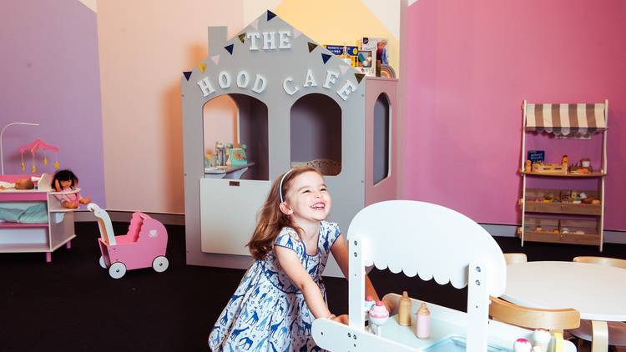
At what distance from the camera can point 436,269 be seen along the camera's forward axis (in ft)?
4.76

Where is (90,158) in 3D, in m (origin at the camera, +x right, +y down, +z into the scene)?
(-2.35, -0.18, 6.10)

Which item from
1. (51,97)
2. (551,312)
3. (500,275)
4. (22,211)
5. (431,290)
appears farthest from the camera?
(51,97)

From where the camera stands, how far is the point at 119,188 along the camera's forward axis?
6184 millimetres

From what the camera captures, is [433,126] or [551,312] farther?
[433,126]

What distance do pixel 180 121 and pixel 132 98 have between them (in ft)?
1.88

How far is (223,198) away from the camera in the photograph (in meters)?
4.32

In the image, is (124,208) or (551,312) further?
(124,208)

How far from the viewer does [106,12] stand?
5902 millimetres

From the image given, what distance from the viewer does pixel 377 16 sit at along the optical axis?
5.21 metres

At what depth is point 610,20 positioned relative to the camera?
192 inches

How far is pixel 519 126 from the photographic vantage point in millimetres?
5219

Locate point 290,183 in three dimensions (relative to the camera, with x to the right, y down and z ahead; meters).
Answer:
(-0.08, 0.03, 2.07)

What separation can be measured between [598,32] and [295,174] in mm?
3991

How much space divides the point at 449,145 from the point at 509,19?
4.06ft

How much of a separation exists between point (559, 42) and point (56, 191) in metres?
4.42

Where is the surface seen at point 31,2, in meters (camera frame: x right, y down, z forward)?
(-2.82, -1.74, 5.79)

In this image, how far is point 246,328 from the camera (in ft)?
6.84

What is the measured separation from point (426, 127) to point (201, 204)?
2.31m

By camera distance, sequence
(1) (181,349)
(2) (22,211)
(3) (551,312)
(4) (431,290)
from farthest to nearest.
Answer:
(2) (22,211), (4) (431,290), (1) (181,349), (3) (551,312)

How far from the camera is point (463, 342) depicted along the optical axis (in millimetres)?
1645

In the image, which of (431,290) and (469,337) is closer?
(469,337)

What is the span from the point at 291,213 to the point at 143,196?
14.5 ft
